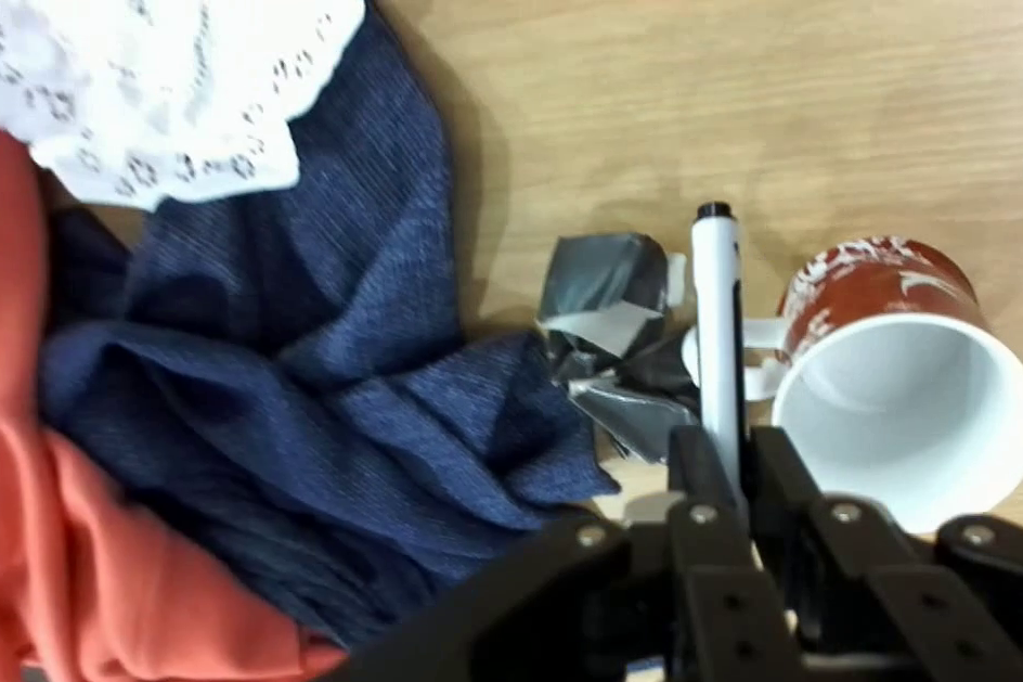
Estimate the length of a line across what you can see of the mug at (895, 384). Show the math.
Real size: about 12.6 cm
Edge pixels: (800, 270), (996, 505)
Apparent size = sqrt((996 - 800)^2 + (505 - 270)^2) = 306 px
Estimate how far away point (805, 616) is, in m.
0.131
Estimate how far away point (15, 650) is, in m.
0.414
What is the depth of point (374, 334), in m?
0.379
